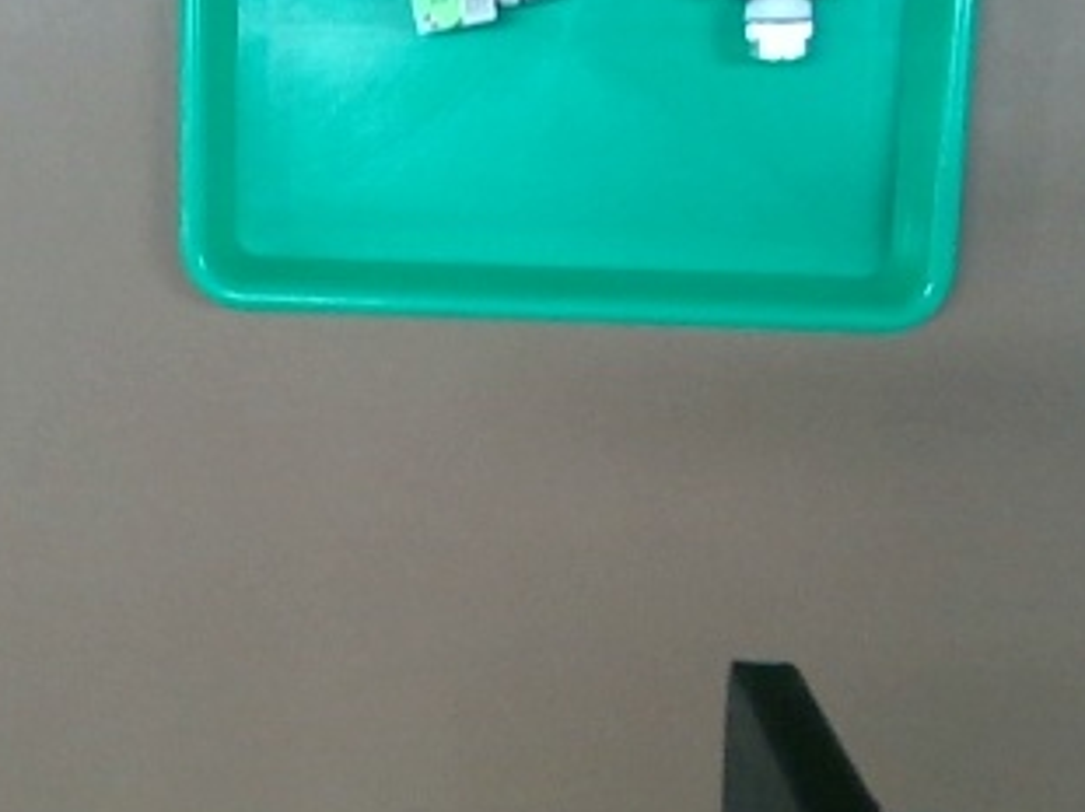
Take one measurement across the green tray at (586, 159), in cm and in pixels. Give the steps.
Actual span: about 33.4 cm
Edges: (184, 20), (968, 30)
Span in pixels = sqrt((968 - 184)^2 + (30 - 20)^2) = 784 px
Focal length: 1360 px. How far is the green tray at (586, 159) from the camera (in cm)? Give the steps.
Distance from the camera = focal length * actual span / span in pixels = 1360 * 33.4 / 784 = 57.9 cm
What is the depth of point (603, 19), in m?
0.599
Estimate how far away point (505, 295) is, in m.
0.606
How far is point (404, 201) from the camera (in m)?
0.617
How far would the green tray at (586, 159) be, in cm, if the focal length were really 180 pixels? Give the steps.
Distance from the camera = focal length * actual span / span in pixels = 180 * 33.4 / 784 = 7.7 cm
